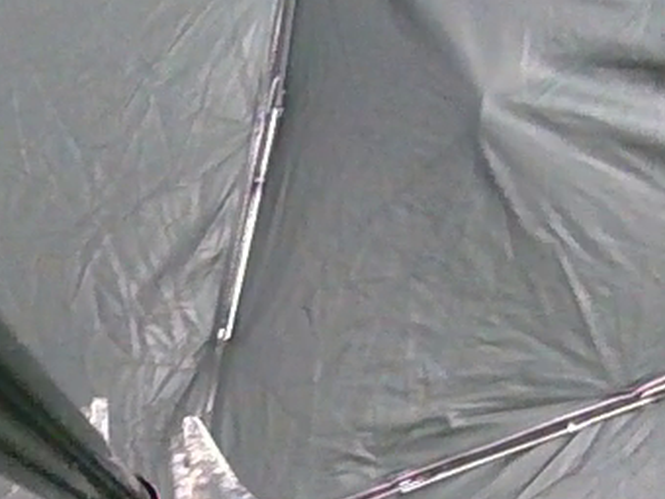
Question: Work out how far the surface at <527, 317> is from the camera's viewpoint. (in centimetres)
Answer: It's roughly 43.0cm from the lens.

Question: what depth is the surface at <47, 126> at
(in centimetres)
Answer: Depth: 42.6cm.

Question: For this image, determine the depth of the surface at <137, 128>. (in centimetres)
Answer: Close to 43.4cm.

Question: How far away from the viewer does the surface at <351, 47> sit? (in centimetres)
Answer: Looks like 45.2cm.

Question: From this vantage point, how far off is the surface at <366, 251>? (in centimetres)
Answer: About 43.1cm from the camera.

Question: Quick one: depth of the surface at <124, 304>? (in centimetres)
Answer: Around 40.5cm.

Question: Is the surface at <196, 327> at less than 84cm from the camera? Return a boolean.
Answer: true

